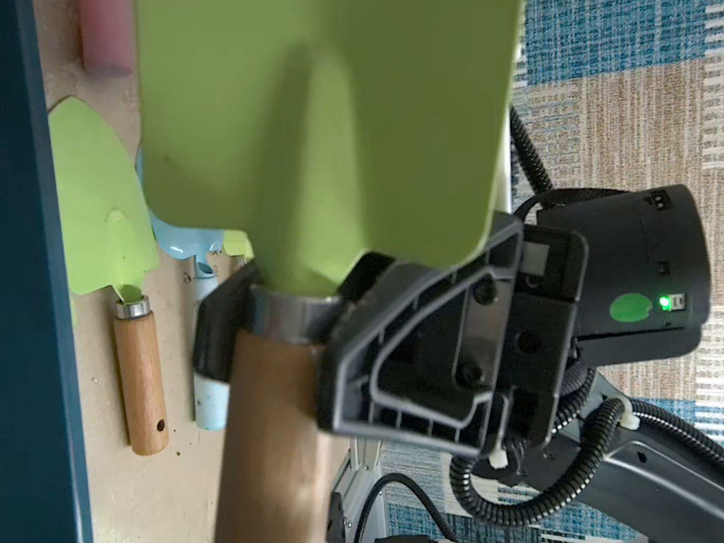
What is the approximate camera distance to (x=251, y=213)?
0.099 meters

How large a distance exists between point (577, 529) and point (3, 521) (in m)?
0.665

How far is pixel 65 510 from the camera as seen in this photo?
16.5 cm

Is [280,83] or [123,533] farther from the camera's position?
[123,533]

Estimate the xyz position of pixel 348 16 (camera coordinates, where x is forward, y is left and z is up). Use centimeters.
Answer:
(8.7, 0.3, 4.3)

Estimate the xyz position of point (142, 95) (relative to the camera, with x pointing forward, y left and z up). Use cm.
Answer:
(9.5, 4.5, 3.3)

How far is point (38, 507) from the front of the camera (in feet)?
0.549

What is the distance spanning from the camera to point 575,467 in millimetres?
249

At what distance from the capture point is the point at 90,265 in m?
0.250

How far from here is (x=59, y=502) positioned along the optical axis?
6.52 inches

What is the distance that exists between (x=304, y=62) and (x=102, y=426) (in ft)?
0.809

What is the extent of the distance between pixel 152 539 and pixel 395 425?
0.882 ft

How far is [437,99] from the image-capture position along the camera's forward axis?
85 millimetres

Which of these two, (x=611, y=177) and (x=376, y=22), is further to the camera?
(x=611, y=177)

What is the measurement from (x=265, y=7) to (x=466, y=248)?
5.6cm

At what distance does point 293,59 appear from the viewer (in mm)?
92

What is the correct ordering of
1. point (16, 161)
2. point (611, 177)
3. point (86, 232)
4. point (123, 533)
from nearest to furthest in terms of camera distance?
1. point (16, 161)
2. point (86, 232)
3. point (123, 533)
4. point (611, 177)

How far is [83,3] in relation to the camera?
0.248 meters

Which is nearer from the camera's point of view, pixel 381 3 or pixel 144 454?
pixel 381 3

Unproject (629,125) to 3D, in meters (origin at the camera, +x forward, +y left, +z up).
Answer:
(0.594, -0.313, 0.162)

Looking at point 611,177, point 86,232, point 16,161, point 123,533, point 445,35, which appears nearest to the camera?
point 445,35

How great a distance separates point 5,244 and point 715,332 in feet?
2.289

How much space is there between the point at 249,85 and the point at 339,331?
49 mm
